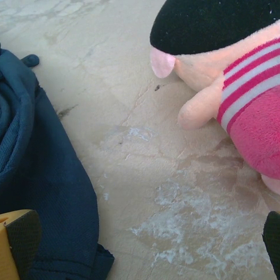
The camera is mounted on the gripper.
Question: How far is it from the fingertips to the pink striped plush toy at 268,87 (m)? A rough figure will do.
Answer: 0.09 metres

